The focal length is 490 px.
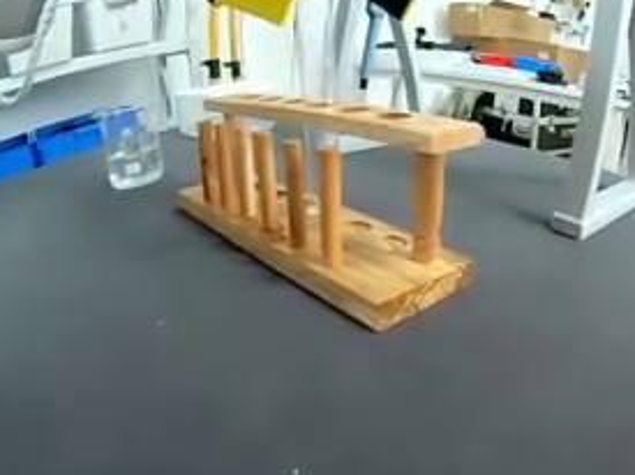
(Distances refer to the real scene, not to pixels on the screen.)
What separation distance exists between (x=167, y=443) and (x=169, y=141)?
23.52 inches

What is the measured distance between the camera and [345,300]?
0.228 meters

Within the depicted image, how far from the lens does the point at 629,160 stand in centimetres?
37.9

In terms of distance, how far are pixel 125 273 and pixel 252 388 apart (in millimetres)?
150

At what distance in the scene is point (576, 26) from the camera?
14.004ft

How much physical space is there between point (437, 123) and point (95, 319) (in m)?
0.200

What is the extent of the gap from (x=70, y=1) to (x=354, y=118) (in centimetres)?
171.7

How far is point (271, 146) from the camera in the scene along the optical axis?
0.284m

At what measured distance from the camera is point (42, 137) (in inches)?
76.79

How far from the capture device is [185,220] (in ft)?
1.210

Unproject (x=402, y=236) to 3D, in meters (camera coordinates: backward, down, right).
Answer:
(-0.279, -0.001, 0.049)

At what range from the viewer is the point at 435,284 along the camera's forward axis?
230 millimetres

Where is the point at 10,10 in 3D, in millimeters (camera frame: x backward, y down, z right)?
(-316, -204, -255)

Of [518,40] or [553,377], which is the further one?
[518,40]

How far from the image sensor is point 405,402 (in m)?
0.169

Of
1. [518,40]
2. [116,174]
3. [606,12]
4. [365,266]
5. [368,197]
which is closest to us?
[365,266]

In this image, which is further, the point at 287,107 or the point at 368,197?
the point at 368,197

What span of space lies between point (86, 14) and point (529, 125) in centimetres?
276.8

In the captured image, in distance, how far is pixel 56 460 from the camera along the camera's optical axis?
150 millimetres

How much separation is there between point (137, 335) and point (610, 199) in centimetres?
34.4

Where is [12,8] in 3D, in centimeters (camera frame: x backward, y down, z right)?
(-31.6, -20.6, -25.3)

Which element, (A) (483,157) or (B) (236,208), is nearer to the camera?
(B) (236,208)

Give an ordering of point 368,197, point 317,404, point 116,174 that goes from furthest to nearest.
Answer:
point 116,174
point 368,197
point 317,404
